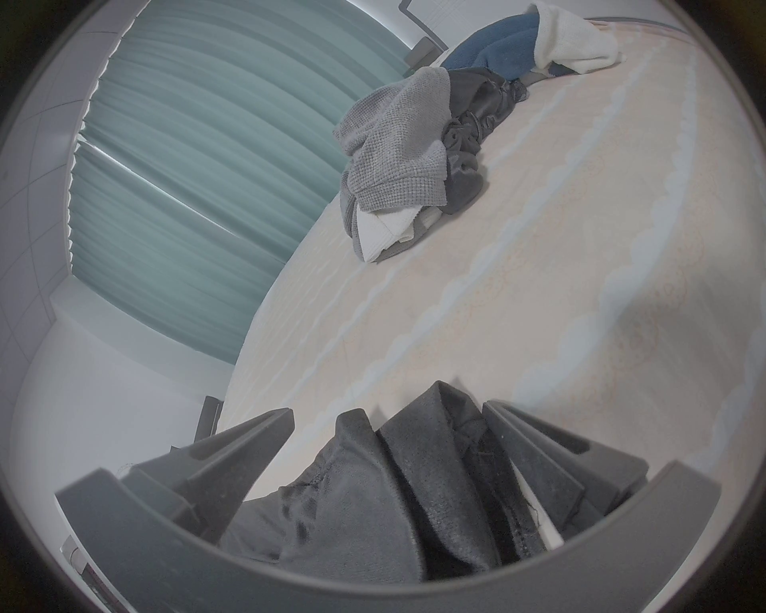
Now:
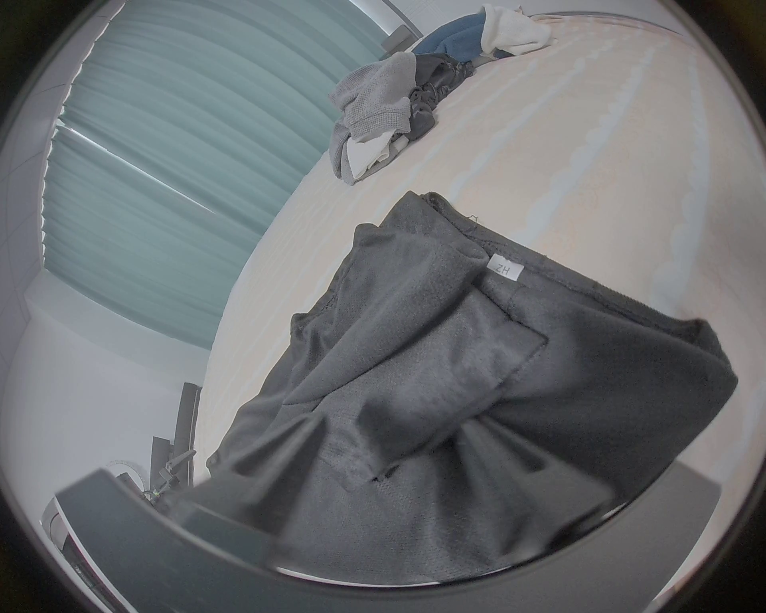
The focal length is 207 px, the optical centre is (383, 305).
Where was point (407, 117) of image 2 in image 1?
[441, 181]
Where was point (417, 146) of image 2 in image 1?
[457, 229]
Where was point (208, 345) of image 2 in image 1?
[230, 364]
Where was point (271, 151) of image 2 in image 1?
[293, 175]
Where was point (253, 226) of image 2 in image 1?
[276, 251]
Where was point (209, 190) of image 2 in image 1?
[231, 214]
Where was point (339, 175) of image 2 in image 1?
[351, 238]
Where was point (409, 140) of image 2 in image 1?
[445, 213]
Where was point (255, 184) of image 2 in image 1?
[278, 209]
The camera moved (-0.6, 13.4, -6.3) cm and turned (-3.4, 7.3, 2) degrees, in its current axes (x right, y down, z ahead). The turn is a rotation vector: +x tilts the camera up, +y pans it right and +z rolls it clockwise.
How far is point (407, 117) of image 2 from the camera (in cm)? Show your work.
Match in image 1: (441, 181)
Lens distortion: too large to triangulate
Depth ≈ 21.1 cm
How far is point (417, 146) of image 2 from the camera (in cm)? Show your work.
Match in image 1: (457, 229)
Lens distortion: too large to triangulate
Depth ≈ 22.8 cm
